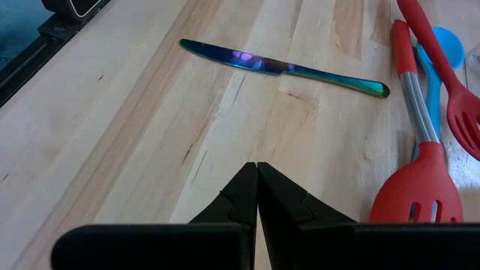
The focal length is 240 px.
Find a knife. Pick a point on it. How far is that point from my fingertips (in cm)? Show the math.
Where the fingertips would meet: at (262, 176), depth ≈ 10.9 cm
Knife: at (241, 59), depth ≈ 24.2 cm
Ahead = object depth − fingertip depth = 24.2 − 10.9 = 13.3 cm
Right of the fingertips ≈ -0.9 cm
Down from the fingertips ≈ -9.3 cm
Distance = √(ahead² + right² + down²) = √(13.3² + (-0.9)² + (-9.3)²) = 16.3 cm
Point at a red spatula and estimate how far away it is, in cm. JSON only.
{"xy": [417, 198], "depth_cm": 17.4}
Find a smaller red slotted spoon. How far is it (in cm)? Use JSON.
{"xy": [463, 101], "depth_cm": 25.5}
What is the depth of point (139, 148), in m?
0.179
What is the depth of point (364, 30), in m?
0.320
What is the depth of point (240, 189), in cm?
7.8
